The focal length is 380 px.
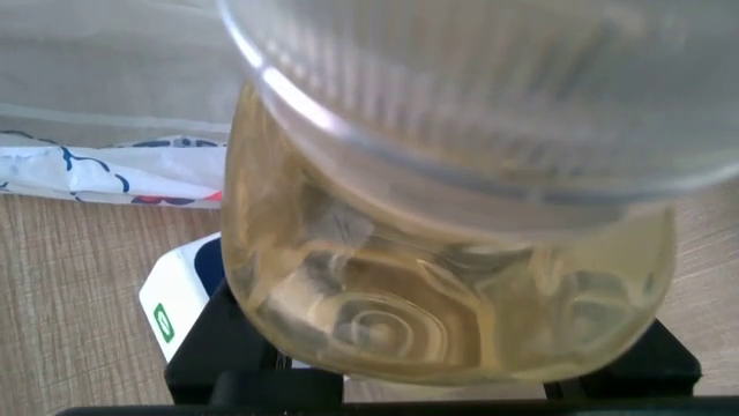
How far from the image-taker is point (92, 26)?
26.8cm

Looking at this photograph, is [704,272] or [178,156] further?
[704,272]

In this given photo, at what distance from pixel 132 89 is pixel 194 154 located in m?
0.091

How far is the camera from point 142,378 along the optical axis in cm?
19.6

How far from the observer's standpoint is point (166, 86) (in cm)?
27.8

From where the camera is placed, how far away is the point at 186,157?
218 millimetres

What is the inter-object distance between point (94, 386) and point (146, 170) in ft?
0.363

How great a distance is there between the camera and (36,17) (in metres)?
0.247

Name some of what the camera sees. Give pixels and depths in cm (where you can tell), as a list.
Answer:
- bottle (450,266)
- bag (104,173): 18.2 cm
- scanner (173,306): 18.2 cm

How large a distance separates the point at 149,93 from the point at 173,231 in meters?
0.107

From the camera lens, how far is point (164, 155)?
212 millimetres

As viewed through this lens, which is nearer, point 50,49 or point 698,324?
point 50,49

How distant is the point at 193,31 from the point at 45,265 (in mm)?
203

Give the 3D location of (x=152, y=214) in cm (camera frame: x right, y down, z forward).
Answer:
(-13.5, 0.5, 23.7)

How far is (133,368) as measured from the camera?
19.6cm

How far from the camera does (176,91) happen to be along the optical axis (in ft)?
0.919

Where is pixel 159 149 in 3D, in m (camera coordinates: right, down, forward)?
(-0.117, -0.032, 0.211)

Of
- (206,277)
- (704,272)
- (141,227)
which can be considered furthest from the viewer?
(704,272)
